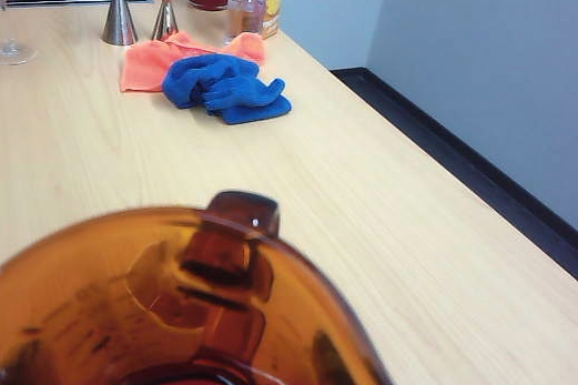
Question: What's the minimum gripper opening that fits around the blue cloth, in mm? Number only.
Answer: 84

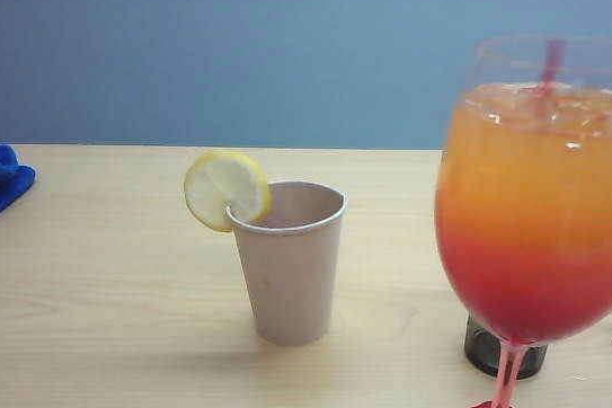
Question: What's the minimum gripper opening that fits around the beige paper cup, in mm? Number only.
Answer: 60

